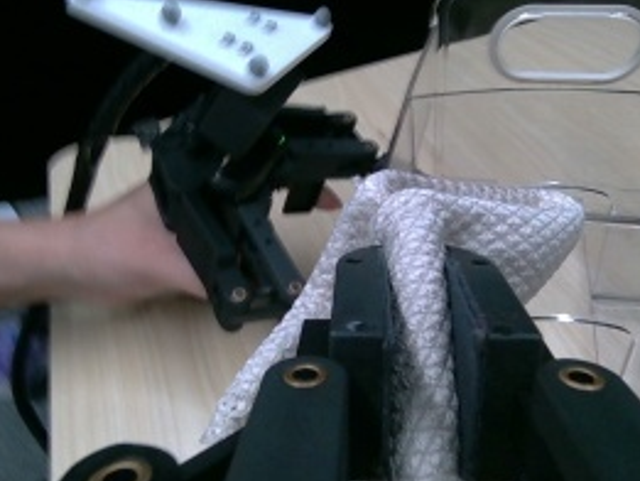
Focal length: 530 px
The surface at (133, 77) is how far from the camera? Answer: 0.245 meters
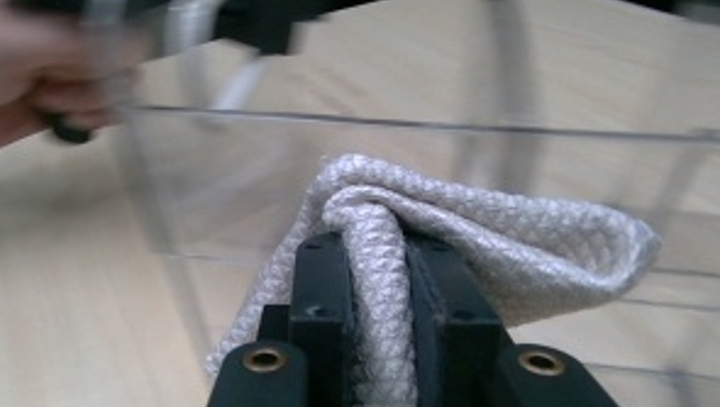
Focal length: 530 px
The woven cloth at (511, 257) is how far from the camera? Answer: 0.101 meters
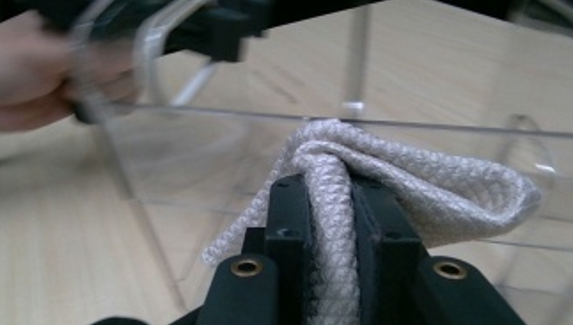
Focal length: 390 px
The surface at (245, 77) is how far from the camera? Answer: 0.416 meters
